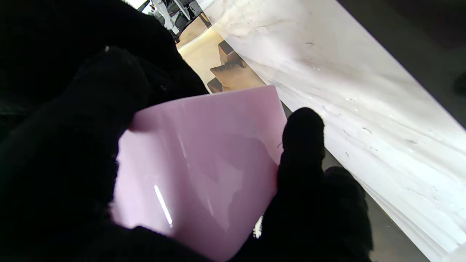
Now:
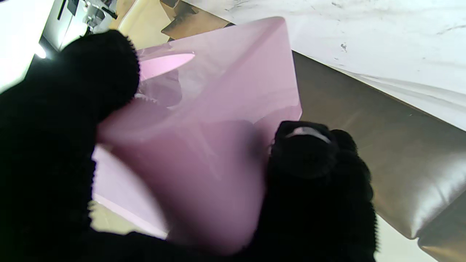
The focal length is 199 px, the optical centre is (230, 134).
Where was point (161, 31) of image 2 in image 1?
[210, 69]
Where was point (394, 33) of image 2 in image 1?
[379, 169]
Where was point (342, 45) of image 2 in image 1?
[346, 153]
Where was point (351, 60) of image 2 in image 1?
[351, 164]
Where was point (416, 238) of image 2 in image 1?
out of view
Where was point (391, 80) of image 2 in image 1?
[377, 193]
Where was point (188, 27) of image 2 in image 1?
[233, 75]
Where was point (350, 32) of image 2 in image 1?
[352, 150]
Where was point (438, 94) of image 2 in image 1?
[408, 222]
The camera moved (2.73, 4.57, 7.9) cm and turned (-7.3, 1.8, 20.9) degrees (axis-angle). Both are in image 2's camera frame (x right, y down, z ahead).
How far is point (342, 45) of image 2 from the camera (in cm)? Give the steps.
Same point in image 1: (346, 153)
Lens distortion: small
Corrected for the turn = (346, 153) rotated by (7.3, -1.8, -20.9) degrees = (334, 87)
Parallax in y = 87 - 45 = 42 px
Pixels from centre = 87 - 134 = -47 px
Depth = (focal length * move down - pixels from centre * move ahead) / parallax = (199 * 4.57 - (-47) * 7.9) / 42 = (909.43 - (-371.3)) / 42 = 1280.73 / 42 = 30.5 cm
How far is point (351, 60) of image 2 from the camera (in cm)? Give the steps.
Same point in image 1: (351, 164)
Lens distortion: small
Corrected for the turn = (351, 164) rotated by (7.3, -1.8, -20.9) degrees = (341, 96)
Parallax in y = 96 - 60 = 36 px
Pixels from centre = 96 - 134 = -38 px
Depth = (focal length * move down - pixels from centre * move ahead) / parallax = (199 * 4.57 - (-38) * 7.9) / 36 = (909.43 - (-300.2)) / 36 = 1209.63 / 36 = 33.6 cm
